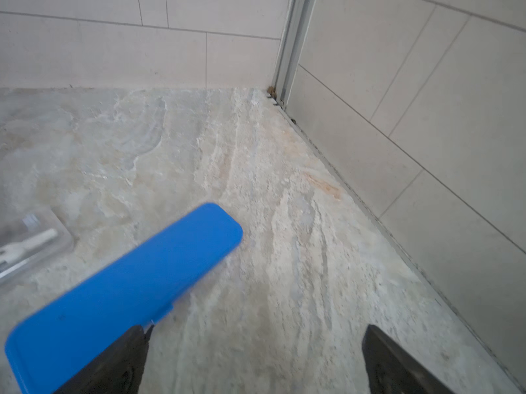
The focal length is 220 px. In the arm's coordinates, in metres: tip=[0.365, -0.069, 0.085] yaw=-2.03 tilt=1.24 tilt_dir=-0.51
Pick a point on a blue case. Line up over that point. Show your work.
Blue case: at (127, 296)
Spot straight below the gripper: (239, 368)
Error right in the picture: about -0.079 m
Error up in the picture: about 0.033 m
Picture right, in the arm's axes = (cos(yaw), sin(yaw)) = (cos(-2.03), sin(-2.03)) = (-0.443, -0.896)
Picture up, in the arm's axes = (-sin(yaw), cos(yaw)) = (0.896, -0.443)
Move = error right * picture right + error up * picture up = -0.079 * (-0.443, -0.896) + 0.033 * (0.896, -0.443) = (0.065, 0.056) m
Goal = tip + move = (0.365, -0.069) + (0.065, 0.056) = (0.430, -0.013) m
Distance to move = sqrt(0.065^2 + 0.056^2) = 0.086 m
Lined up already (within 0.02 m)? 0.086 >= 0.02, so no
